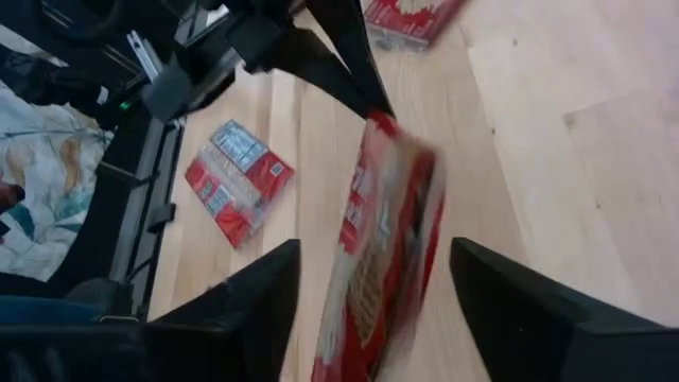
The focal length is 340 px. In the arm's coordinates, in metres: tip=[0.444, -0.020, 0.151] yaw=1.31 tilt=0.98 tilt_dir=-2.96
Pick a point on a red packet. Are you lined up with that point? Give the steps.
Red packet: pixel (239, 175)
Going straight down, the gripper lands at: (482, 316)
Gap right in the picture: about -0.231 m
Gap up in the picture: about 0.169 m
Picture right, in the arm's axes = (cos(yaw), sin(yaw)) = (cos(1.31), sin(1.31)) = (0.258, 0.966)
Picture up, in the arm's axes = (-sin(yaw), cos(yaw)) = (-0.966, 0.258)
Move = gap right * picture right + gap up * picture up = -0.231 * (0.258, 0.966) + 0.169 * (-0.966, 0.258) = (-0.223, -0.180) m
New position = tip + move = (0.444, -0.020) + (-0.223, -0.180) = (0.221, -0.200) m
Distance to move = sqrt((-0.223)^2 + (-0.180)^2) = 0.287 m
Lined up (within 0.02 m)? 0.287 >= 0.02, so no
